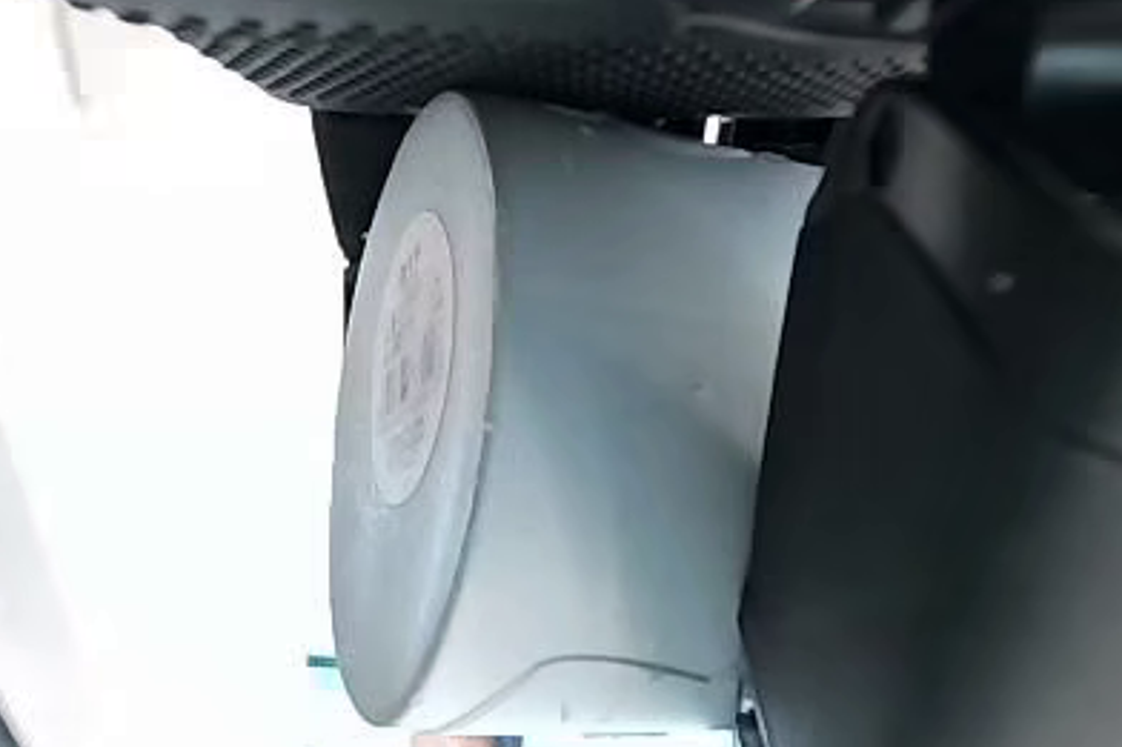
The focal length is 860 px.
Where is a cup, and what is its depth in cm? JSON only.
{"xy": [568, 439], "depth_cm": 7.2}
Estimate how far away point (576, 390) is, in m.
0.073
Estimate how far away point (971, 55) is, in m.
0.051
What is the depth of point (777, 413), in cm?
7.1
